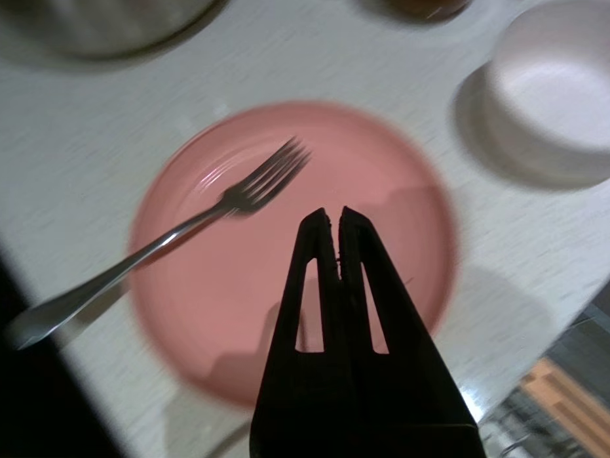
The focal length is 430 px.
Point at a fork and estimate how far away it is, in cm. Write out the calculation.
Pixel: (164, 238)
Edge pixels: (9, 345), (307, 153)
Apparent size = √((307 − 9)² + (345 − 153)²) = 354 px
Actual size ≈ 22.4 cm
Distance from the camera = focal length × actual size ÷ apparent size = 430 × 22.4 ÷ 354 = 27.2 cm
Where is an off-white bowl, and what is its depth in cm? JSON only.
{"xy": [590, 98], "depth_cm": 27.0}
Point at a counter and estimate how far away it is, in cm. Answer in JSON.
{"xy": [73, 162], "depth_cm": 31.3}
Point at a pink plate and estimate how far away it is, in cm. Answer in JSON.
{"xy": [242, 307], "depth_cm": 24.9}
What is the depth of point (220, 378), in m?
0.23
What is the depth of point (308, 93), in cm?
31.3
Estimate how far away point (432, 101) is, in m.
0.29
